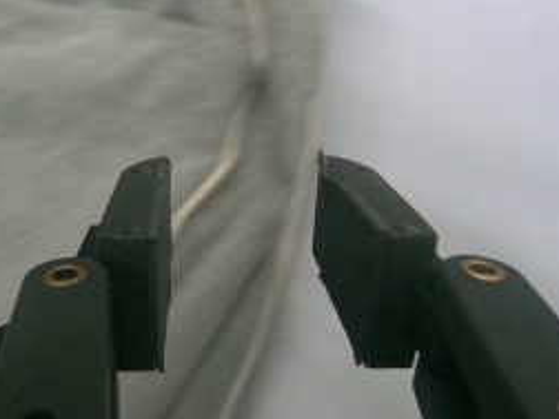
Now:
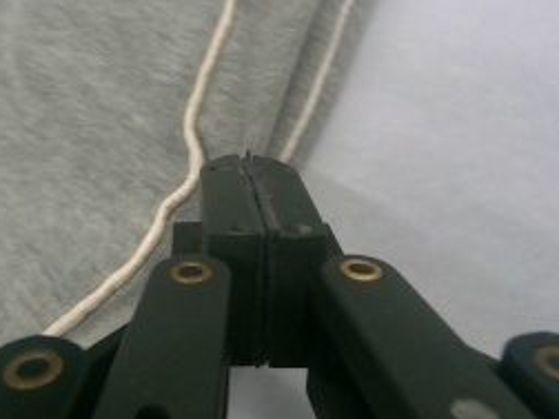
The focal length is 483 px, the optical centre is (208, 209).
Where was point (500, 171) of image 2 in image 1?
out of view
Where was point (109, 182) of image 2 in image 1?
out of view
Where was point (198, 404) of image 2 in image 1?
on the gripper
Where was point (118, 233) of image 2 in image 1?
out of view
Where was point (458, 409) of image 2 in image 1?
on the gripper
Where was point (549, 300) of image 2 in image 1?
out of view
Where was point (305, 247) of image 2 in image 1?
on the gripper
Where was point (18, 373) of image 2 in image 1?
on the gripper
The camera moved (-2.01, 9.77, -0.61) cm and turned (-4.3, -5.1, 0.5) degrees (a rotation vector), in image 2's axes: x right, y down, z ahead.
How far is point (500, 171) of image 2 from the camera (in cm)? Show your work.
Same point in image 1: out of view, so can't triangulate
Depth ≈ 11.2 cm
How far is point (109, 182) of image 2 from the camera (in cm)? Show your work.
Same point in image 1: out of view, so can't triangulate
Depth ≈ 13.1 cm
